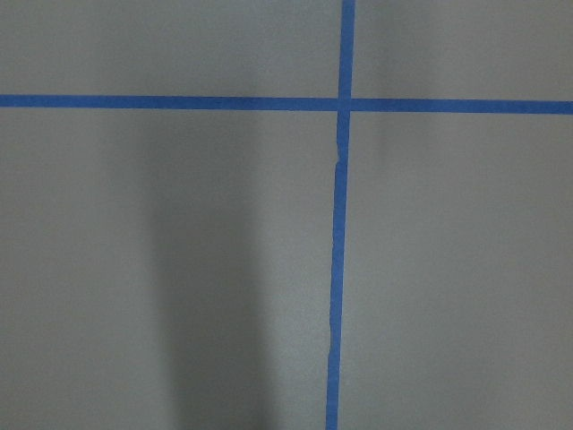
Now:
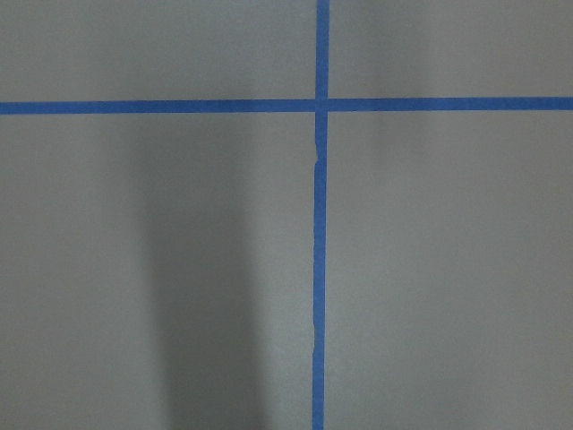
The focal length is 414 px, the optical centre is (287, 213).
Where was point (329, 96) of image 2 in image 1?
[353, 95]
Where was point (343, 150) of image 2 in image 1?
[364, 151]
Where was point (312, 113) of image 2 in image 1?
[334, 112]
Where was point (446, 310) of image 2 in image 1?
[464, 314]
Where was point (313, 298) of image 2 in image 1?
[330, 300]
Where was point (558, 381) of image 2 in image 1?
out of view
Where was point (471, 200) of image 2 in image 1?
[493, 204]
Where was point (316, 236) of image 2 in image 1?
[335, 238]
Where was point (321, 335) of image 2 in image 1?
[337, 337]
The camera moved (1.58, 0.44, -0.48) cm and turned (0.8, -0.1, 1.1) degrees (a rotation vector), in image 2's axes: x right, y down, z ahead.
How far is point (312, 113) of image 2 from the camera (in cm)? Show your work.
Same point in image 1: (334, 112)
Lens distortion: small
With the camera's turn undone = (334, 112) rotated by (-0.8, 0.1, -1.1) degrees = (333, 117)
Disparity in x = 333 - 312 = 21 px
Pixels from centre = 333 - 287 = 46 px
Depth = (focal length × move right - pixels from centre × move ahead) / disparity = (414 × 1.58 - 46 × (-0.48)) / 21 = (654.12 - (-22.08)) / 21 = 676.2 / 21 = 32.2 cm
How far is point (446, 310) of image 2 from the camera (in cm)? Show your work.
Same point in image 1: (464, 314)
Lens distortion: small
With the camera's turn undone = (464, 314) rotated by (-0.8, 0.1, -1.1) degrees = (467, 317)
Disparity in x = 467 - 446 = 21 px
Pixels from centre = 467 - 287 = 180 px
Depth = (focal length × move right - pixels from centre × move ahead) / disparity = (414 × 1.58 - 180 × (-0.48)) / 21 = (654.12 - (-86.4)) / 21 = 740.52 / 21 = 35.3 cm
